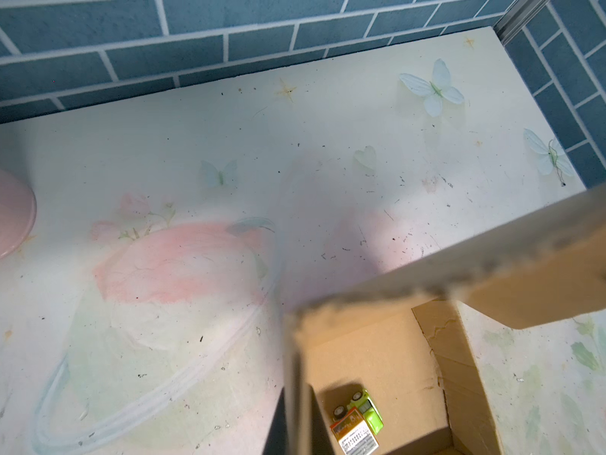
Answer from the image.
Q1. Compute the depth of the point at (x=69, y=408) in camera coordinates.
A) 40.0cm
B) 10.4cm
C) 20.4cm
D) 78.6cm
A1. C

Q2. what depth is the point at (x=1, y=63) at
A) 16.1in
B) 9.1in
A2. B

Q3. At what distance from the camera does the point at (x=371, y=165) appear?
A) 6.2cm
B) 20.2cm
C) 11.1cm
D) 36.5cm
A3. D

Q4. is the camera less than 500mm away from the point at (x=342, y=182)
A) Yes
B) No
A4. A

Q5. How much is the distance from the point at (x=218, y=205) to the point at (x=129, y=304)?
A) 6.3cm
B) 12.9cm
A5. B

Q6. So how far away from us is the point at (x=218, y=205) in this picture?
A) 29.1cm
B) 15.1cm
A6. A

